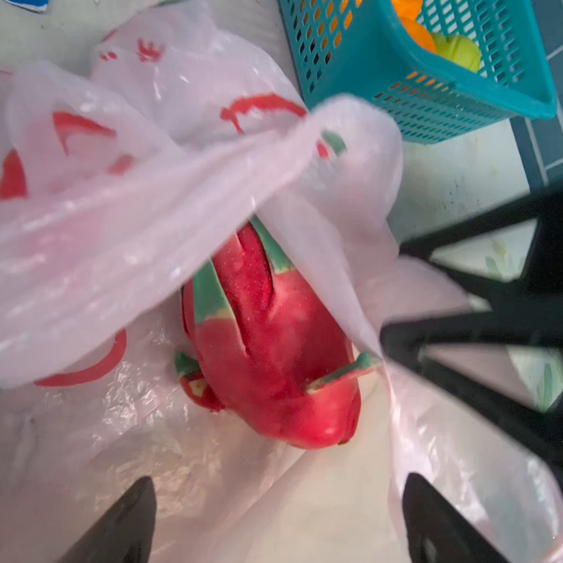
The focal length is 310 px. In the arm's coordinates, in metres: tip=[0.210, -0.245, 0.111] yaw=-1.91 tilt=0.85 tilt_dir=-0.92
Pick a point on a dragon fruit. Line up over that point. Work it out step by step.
Dragon fruit: pixel (277, 380)
Where the gripper would land: (176, 440)
Offset right in the picture: about 0.019 m
Offset up in the picture: about 0.030 m
Picture right, in the arm's axes = (cos(yaw), sin(yaw)) = (cos(-1.91), sin(-1.91)) = (-0.333, -0.943)
Picture up, in the arm's axes = (-sin(yaw), cos(yaw)) = (0.943, -0.333)
Move = offset right * picture right + offset up * picture up = 0.019 * (-0.333, -0.943) + 0.030 * (0.943, -0.333) = (0.022, -0.028) m
Target = tip + move = (0.210, -0.245) + (0.022, -0.028) = (0.232, -0.273) m
Length of the move = sqrt(0.022^2 + (-0.028)^2) = 0.036 m
Already lined up (within 0.02 m)? 0.036 >= 0.02, so no
